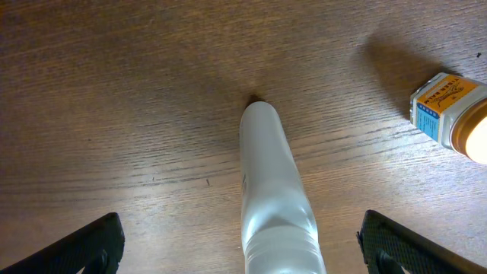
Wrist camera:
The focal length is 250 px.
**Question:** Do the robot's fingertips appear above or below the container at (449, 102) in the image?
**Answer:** Below

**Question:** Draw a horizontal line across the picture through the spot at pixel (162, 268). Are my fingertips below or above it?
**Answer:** Above

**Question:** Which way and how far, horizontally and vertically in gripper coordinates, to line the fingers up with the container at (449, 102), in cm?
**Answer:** Right by 12.2 cm, up by 2.7 cm

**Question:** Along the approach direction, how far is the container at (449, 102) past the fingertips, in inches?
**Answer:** 2.7 in

